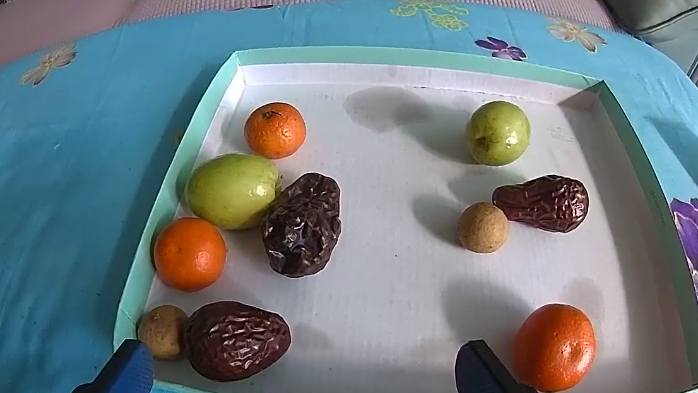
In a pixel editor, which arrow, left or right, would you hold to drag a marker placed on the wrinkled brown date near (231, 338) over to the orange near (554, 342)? right
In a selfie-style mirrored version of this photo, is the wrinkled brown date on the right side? yes
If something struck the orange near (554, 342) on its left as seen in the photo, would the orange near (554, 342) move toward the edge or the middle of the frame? the edge
